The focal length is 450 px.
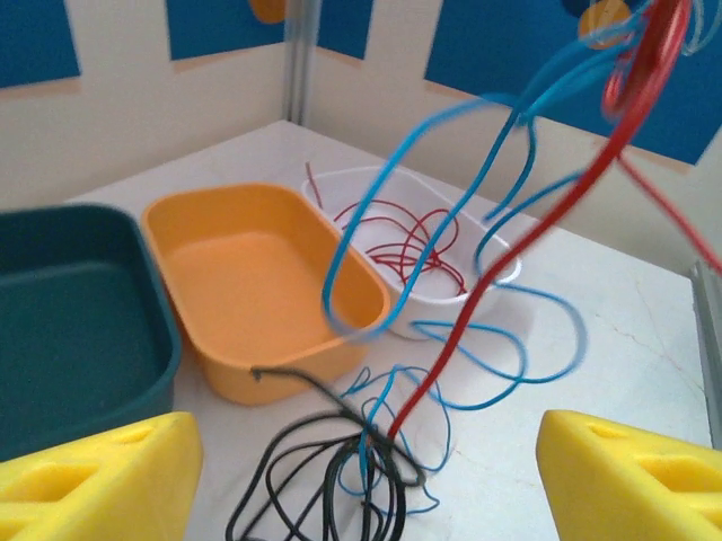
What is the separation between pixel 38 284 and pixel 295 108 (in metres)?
0.563

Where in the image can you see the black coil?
(322, 485)

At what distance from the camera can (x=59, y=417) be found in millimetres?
309

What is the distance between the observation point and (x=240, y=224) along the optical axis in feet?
1.631

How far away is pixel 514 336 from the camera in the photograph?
0.456 m

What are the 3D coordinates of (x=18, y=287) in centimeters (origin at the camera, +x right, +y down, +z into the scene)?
(-30.6, 1.6, 39.2)

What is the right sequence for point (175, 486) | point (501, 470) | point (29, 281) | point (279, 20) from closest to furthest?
point (175, 486) < point (501, 470) < point (29, 281) < point (279, 20)

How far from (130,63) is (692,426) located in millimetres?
711

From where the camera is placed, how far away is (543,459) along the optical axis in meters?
0.092

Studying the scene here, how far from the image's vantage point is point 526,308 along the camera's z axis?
496 mm

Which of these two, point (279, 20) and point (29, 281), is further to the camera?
point (279, 20)

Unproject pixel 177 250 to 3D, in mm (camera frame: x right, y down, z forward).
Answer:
(-192, -20, 462)

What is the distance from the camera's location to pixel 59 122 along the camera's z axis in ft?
1.586

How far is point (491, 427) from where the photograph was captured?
14.36 inches

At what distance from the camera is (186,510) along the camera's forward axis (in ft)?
0.293

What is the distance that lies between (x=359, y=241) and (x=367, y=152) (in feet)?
0.899

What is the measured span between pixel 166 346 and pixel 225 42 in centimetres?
50.9

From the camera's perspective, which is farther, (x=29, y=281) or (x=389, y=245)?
(x=389, y=245)
